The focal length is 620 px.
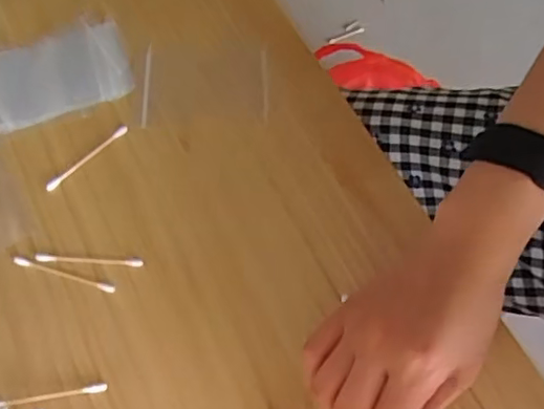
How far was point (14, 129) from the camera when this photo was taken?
0.458 metres

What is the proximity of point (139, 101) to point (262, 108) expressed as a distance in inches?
3.72

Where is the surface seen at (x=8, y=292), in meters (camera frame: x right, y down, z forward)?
(-0.174, 0.058, 0.403)

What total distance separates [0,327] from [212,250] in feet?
0.476

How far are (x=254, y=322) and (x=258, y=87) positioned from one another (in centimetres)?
18.7

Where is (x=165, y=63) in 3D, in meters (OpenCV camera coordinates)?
(-0.085, -0.112, 0.486)

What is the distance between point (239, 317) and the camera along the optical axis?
395 mm

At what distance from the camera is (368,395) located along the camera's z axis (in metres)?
0.320

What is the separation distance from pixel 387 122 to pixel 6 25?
0.323m

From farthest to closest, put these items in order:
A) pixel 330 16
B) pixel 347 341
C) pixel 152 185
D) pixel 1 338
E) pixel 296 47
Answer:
pixel 330 16 → pixel 296 47 → pixel 152 185 → pixel 1 338 → pixel 347 341

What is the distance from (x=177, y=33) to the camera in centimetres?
49.9

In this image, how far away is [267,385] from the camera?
375 millimetres

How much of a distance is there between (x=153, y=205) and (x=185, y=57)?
0.430 ft

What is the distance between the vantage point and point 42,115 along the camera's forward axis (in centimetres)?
46.3

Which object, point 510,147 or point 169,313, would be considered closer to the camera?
point 510,147

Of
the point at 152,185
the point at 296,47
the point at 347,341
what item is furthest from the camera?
the point at 296,47

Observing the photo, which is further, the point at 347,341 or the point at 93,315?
the point at 93,315

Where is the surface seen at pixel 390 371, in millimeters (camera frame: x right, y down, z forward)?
(60, 85, 315)

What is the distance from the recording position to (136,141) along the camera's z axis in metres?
0.455

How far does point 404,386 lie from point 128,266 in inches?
7.78

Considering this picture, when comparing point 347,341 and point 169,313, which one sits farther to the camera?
point 169,313

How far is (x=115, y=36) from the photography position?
0.497 m

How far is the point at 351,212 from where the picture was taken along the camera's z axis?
1.400ft
